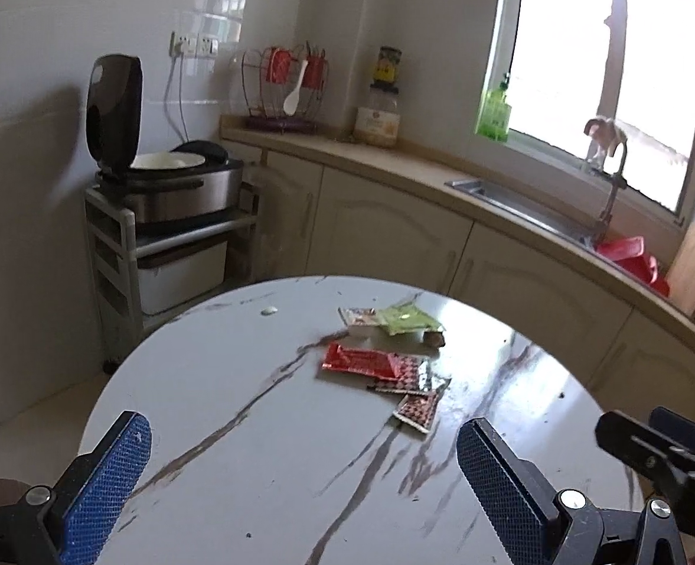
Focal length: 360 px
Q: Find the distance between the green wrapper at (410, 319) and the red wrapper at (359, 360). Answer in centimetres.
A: 12.0 centimetres
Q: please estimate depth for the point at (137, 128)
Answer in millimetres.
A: 816 millimetres
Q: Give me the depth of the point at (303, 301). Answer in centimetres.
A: 52.2 centimetres
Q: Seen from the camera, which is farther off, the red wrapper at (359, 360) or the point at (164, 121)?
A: The point at (164, 121)
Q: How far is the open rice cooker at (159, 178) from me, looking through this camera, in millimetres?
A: 895 millimetres
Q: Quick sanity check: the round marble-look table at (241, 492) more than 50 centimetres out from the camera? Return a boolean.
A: False
